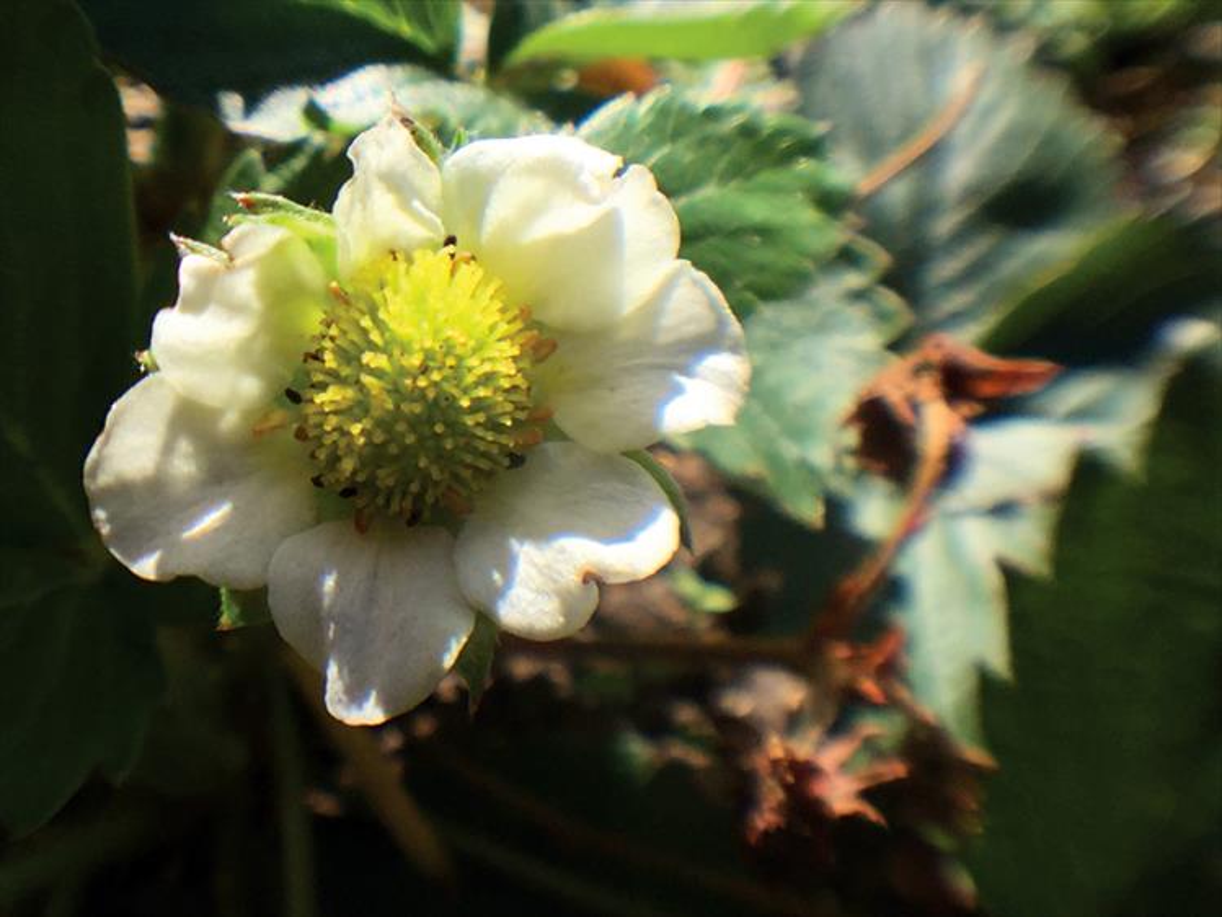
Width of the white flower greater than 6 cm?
nope
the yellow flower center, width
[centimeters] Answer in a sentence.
The estimated width of the yellow flower center is 1.0 cm.
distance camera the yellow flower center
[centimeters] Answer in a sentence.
From the lens, the yellow flower center is about 9.1 cm away.
